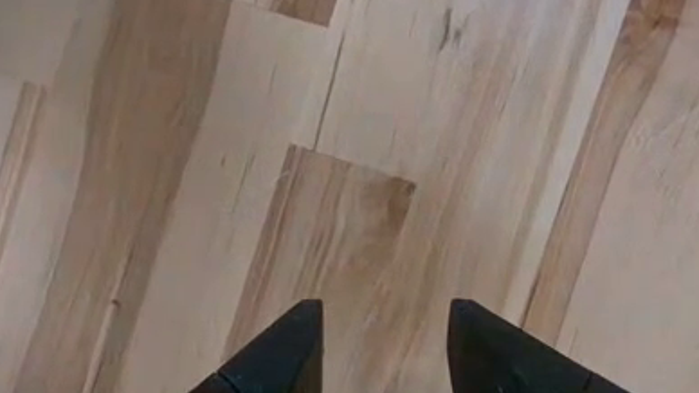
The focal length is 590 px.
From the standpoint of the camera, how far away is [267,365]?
0.248ft

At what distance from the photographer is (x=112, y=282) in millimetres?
200

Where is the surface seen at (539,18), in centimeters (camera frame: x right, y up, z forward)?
(5.9, 5.5, 18.6)

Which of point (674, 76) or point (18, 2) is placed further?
point (18, 2)

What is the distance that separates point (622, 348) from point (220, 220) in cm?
13.5

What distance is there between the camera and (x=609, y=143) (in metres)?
0.18

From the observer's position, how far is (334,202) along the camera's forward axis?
0.19 metres

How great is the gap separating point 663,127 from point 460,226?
0.07m

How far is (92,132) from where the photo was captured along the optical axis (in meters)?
0.20

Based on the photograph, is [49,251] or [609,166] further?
[49,251]

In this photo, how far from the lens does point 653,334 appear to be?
17.8 cm

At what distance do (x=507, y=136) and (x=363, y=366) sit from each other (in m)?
0.09

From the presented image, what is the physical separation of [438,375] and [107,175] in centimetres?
13.1

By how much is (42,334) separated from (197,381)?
0.06 metres

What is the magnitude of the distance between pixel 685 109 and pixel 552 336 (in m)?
0.08

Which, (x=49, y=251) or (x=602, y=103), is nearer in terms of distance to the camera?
(x=602, y=103)

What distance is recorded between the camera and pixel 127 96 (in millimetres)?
202

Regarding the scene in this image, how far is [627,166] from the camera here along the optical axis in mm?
181

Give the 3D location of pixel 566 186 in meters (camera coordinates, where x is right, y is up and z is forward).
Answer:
(0.068, 0.003, 0.183)

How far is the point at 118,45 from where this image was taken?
7.98 inches

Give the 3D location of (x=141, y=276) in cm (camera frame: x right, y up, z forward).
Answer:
(-7.2, -2.8, 19.9)
